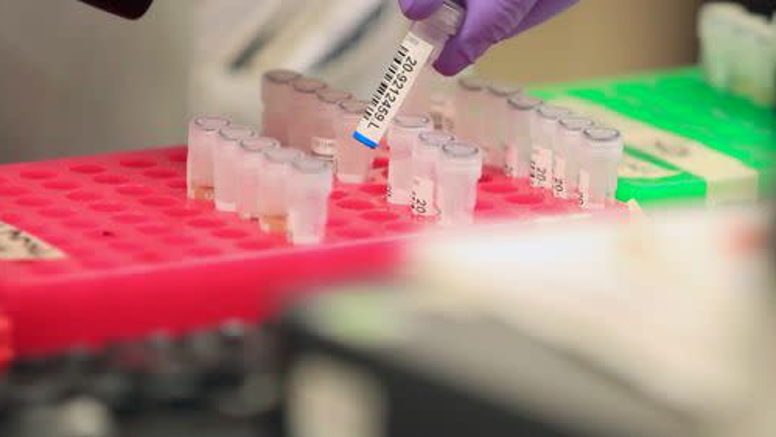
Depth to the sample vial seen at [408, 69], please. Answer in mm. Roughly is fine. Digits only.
617
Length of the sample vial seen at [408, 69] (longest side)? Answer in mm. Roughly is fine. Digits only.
44
